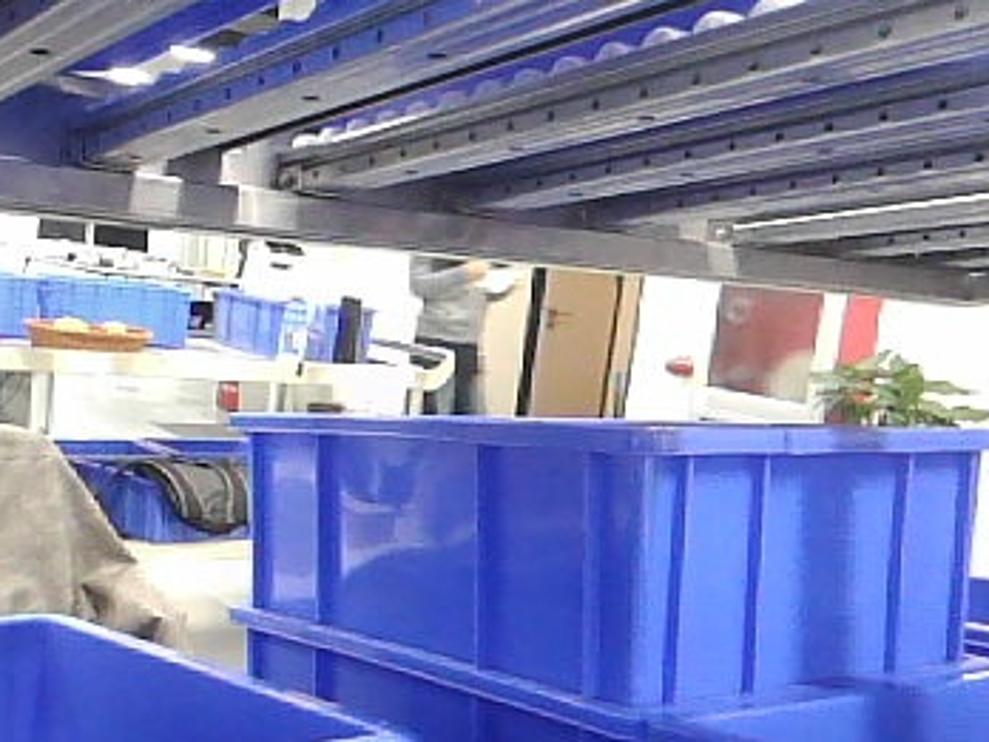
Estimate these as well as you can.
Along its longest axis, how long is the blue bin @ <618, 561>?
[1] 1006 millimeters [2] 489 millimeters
2
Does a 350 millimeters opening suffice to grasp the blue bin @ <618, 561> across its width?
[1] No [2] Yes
2
